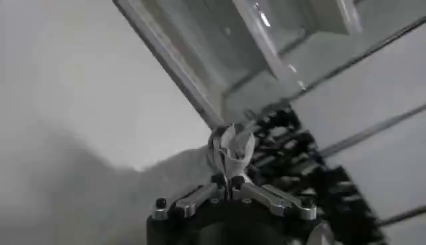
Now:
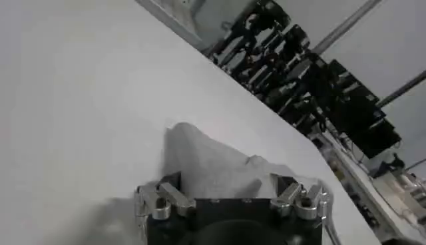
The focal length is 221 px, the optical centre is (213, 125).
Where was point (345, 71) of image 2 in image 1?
[347, 180]
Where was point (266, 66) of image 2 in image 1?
[274, 157]
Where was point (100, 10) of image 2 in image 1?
[160, 102]
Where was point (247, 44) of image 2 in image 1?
[261, 135]
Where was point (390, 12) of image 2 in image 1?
[396, 139]
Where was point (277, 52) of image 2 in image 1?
[288, 147]
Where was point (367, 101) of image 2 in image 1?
[365, 216]
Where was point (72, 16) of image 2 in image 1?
[143, 107]
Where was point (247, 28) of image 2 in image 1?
[266, 121]
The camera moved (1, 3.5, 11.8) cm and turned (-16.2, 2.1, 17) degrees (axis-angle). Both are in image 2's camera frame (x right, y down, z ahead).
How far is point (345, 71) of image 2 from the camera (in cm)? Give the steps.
Match in image 1: (347, 180)
Lens distortion: small
With the camera's turn undone = (347, 180) rotated by (16.2, -2.1, -17) degrees = (336, 78)
Parallax in x = 336 − 345 = -9 px, too small to triangulate
Depth by eye ≈ 180.2 cm
